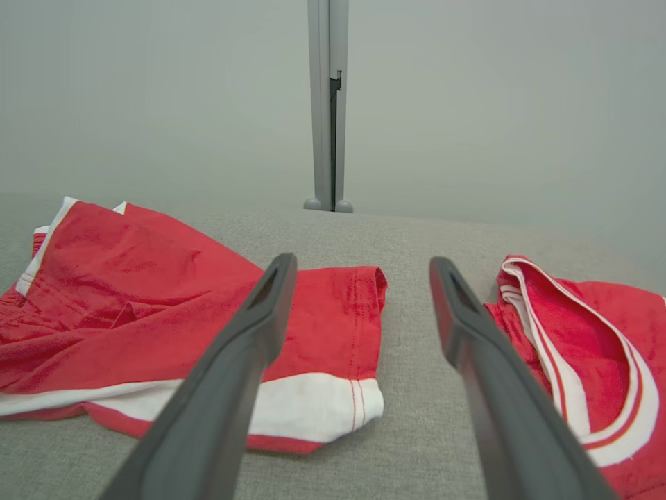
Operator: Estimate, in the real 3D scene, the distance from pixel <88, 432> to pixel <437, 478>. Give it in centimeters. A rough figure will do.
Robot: 20
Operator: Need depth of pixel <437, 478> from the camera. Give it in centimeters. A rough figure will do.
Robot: 18
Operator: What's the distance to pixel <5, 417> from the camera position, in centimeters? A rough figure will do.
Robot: 22
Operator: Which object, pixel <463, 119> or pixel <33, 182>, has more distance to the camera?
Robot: pixel <33, 182>
